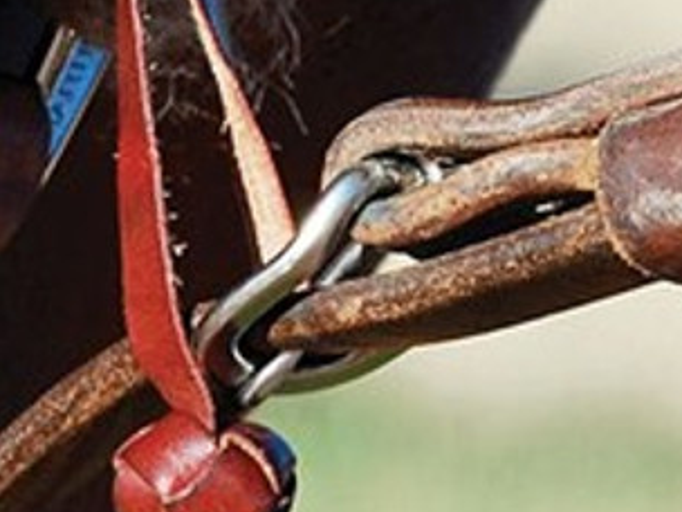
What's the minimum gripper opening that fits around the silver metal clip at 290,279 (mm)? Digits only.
24

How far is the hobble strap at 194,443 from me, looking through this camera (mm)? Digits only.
865

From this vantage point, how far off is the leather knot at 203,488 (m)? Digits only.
0.860

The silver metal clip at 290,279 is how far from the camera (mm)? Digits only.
850

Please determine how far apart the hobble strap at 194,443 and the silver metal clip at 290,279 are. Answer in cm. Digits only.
3.3

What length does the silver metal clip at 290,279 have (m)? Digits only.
0.044

